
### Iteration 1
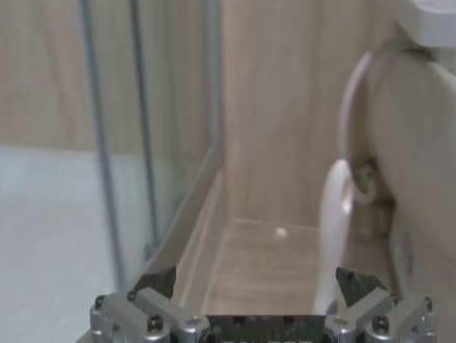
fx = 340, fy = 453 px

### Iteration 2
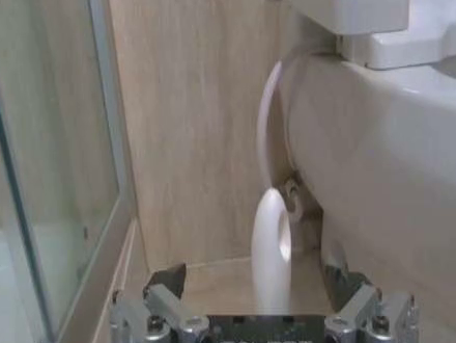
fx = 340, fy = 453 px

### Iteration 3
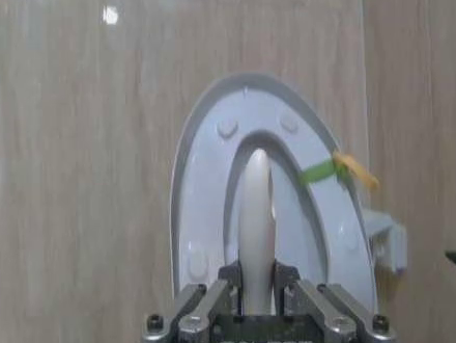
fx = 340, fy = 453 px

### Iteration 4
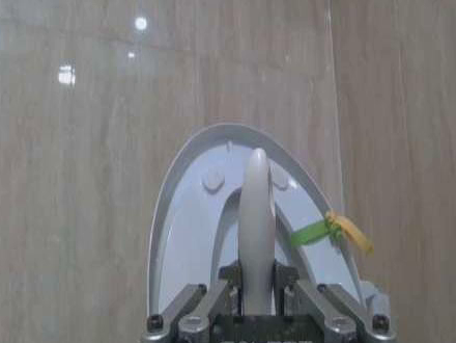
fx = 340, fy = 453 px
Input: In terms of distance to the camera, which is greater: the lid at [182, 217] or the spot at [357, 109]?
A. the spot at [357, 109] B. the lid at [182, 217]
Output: A.
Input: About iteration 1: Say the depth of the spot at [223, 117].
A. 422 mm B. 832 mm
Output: B.
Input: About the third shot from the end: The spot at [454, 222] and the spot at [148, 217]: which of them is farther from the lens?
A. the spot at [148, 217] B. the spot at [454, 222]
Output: A.
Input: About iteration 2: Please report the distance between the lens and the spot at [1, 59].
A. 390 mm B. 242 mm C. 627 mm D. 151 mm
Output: A.
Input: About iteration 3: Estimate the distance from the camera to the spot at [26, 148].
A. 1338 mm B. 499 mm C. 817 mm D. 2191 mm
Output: C.
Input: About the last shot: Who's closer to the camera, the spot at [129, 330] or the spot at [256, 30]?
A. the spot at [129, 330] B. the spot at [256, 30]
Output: A.
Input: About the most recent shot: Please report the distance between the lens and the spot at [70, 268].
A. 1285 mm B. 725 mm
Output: B.
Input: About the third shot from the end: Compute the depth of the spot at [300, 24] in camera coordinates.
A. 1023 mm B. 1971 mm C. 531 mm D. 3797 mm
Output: C.
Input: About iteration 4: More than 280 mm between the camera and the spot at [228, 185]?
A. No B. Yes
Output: B.
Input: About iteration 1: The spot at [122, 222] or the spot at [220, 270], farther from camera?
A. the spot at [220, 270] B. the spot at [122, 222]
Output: A.
